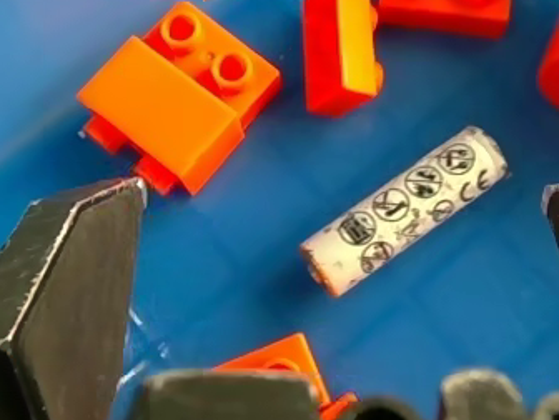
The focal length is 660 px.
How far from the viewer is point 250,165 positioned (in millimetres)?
164

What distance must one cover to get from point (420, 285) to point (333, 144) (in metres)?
0.041

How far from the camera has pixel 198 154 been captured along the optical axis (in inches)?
5.89

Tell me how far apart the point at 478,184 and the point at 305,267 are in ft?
0.148

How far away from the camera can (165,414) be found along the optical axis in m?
0.054

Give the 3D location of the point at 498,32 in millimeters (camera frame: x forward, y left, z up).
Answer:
(167, -57, 46)

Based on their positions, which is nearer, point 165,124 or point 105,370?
point 105,370

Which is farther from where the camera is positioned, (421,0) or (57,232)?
(421,0)

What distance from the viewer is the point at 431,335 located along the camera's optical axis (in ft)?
0.497

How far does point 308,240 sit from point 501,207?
4.9cm

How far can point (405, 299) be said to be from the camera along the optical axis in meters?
0.154

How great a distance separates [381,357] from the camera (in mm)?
151

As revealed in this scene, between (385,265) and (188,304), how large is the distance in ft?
0.156

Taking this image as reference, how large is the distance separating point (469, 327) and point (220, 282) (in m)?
0.059

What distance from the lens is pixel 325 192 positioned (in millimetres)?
162

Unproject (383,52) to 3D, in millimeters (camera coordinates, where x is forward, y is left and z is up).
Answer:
(171, -27, 41)

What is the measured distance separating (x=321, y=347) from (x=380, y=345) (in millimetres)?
13

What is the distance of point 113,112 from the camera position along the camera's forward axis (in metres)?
0.150

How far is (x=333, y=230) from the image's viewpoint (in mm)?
149

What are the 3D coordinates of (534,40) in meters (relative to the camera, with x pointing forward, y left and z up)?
(0.170, -0.068, 0.045)
